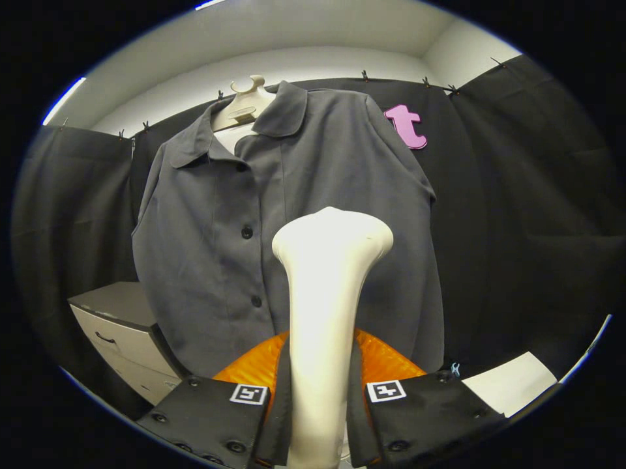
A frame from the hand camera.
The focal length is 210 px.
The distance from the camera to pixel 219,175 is 29.3 cm.
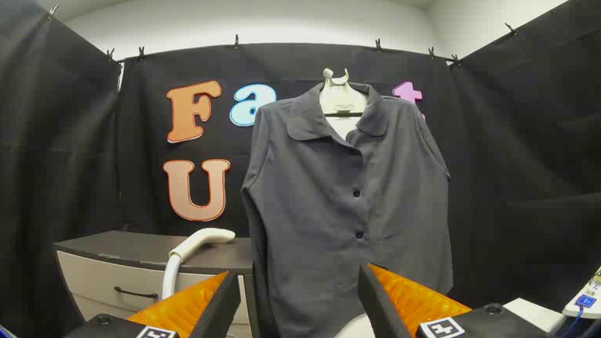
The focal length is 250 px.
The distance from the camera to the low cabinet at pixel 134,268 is 45.2 cm.
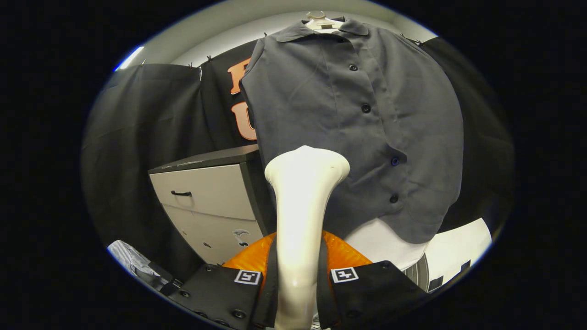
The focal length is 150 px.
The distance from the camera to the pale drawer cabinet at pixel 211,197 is 34.4 cm.
